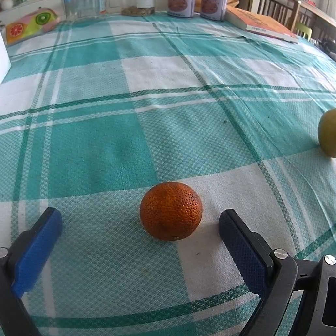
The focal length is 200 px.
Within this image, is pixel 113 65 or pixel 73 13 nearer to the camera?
pixel 113 65

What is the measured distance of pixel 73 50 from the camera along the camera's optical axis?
9.13 inches

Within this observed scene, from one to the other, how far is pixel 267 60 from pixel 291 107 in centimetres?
12.7

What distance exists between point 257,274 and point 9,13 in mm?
3018

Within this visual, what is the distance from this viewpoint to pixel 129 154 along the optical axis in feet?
0.454

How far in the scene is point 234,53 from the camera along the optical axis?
0.266 metres

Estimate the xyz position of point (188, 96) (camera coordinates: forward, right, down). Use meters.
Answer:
(0.184, 0.021, -0.067)

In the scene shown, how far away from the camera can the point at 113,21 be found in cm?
31.1

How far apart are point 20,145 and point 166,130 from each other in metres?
0.121

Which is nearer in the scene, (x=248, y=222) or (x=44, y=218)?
(x=44, y=218)

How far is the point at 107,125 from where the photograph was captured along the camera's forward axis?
15.2 cm

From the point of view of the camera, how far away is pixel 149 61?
0.219 m

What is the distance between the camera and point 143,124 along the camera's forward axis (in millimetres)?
157

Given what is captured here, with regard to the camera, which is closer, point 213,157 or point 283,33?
point 213,157

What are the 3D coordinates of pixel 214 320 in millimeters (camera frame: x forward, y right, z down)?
(85, 29, 83)

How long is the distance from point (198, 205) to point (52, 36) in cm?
38.3

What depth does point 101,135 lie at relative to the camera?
14.6 cm
